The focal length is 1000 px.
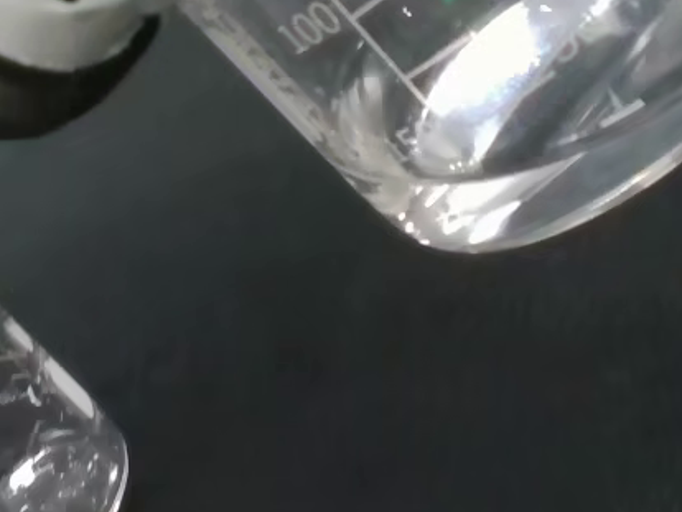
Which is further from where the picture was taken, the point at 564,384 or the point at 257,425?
the point at 257,425

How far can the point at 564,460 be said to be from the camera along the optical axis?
22.9 centimetres

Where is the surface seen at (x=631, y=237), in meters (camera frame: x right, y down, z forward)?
(0.075, -0.005, 0.267)

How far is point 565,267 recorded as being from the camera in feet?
0.884

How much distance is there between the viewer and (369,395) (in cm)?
26.7

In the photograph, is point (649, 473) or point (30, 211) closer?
point (649, 473)

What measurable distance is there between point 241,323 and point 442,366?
0.075 m

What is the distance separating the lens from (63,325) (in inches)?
13.89

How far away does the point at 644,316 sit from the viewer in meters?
0.247

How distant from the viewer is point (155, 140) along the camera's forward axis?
0.423m

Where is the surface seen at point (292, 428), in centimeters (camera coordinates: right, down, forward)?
(-1.3, 4.6, 27.1)

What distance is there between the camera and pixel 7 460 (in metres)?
0.252

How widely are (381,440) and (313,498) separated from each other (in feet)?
0.072

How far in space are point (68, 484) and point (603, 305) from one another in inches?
5.71

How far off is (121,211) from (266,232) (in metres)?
0.082

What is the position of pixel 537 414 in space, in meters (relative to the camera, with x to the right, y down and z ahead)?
(0.046, 0.037, 0.241)

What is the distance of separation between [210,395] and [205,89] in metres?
0.183

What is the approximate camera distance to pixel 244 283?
32.4 centimetres

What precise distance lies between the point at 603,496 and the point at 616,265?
6.7 cm

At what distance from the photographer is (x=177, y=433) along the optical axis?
0.288 metres

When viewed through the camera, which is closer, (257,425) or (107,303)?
(257,425)

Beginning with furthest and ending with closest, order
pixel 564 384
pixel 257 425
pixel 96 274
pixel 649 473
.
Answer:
pixel 96 274
pixel 257 425
pixel 564 384
pixel 649 473

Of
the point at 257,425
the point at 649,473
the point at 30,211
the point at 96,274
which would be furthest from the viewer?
the point at 30,211
